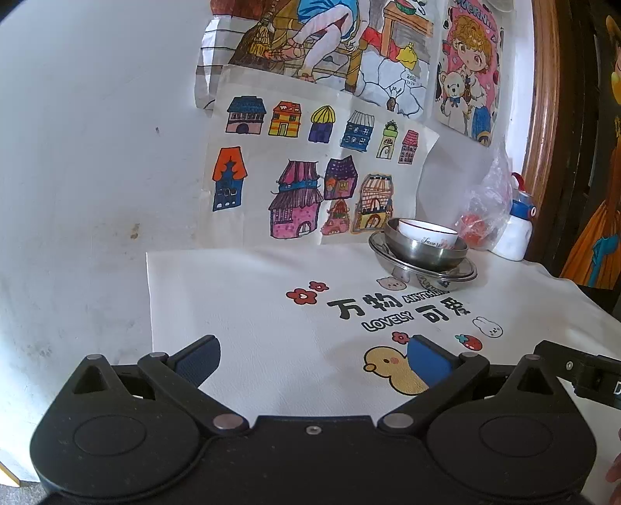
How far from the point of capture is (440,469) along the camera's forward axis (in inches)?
1.64

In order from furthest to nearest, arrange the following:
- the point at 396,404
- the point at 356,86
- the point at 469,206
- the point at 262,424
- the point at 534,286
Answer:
the point at 469,206 → the point at 534,286 → the point at 356,86 → the point at 396,404 → the point at 262,424

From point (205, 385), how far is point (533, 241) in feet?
2.618

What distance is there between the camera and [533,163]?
54.5 centimetres

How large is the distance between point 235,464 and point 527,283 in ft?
1.908

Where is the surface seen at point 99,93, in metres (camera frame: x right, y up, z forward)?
(-0.239, 0.194, 0.213)

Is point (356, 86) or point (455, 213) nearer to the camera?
point (356, 86)

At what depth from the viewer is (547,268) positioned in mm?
729

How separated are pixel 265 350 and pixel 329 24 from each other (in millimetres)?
408

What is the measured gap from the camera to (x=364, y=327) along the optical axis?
268 millimetres

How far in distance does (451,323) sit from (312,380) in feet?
0.606

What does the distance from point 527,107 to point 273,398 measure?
0.853 metres

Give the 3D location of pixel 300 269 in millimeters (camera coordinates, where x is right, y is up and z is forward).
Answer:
(-16, -2, 357)

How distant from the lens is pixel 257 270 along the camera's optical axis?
13.20 inches

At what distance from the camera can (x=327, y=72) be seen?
33.1cm

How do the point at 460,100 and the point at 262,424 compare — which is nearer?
the point at 262,424

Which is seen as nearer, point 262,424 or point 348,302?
point 262,424

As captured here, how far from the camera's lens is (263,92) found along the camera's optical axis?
309 mm

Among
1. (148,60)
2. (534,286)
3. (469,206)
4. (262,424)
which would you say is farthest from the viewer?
(469,206)

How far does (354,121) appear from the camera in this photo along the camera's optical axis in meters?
0.385

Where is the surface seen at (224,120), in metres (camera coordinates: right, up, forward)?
(-0.106, 0.176, 0.303)

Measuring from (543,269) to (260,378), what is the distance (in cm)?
68.4

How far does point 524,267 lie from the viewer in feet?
1.714
